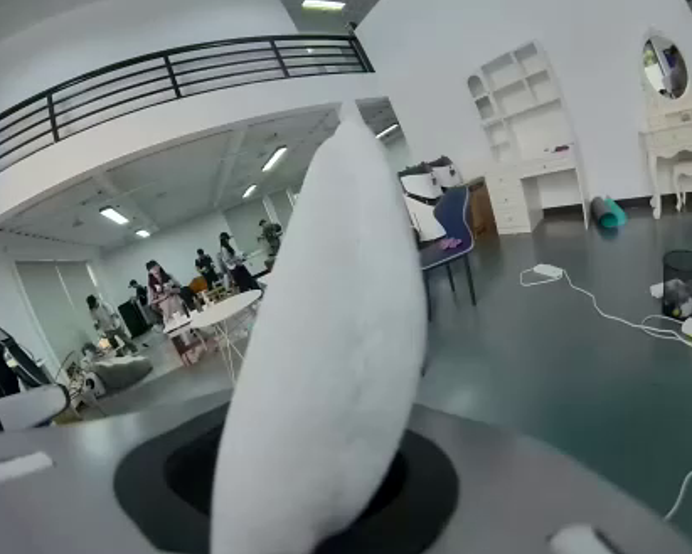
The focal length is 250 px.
The surface at x=271, y=138 or the surface at x=270, y=53, farther from camera?
(A) the surface at x=270, y=53
(B) the surface at x=271, y=138
(B) the surface at x=271, y=138
Estimate depth: the surface at x=127, y=103.
(A) 0.4 metres
(B) 0.9 metres
(C) 1.8 metres
(D) 3.7 metres
(C) 1.8 metres
Depth of the surface at x=261, y=93 from the viewer?
(A) 1.2 metres
(B) 2.5 metres
(B) 2.5 metres
I want to know how far the surface at x=524, y=236 is from the camera.
(A) 1.3 metres
(B) 4.8 metres
(C) 2.5 metres
(C) 2.5 metres
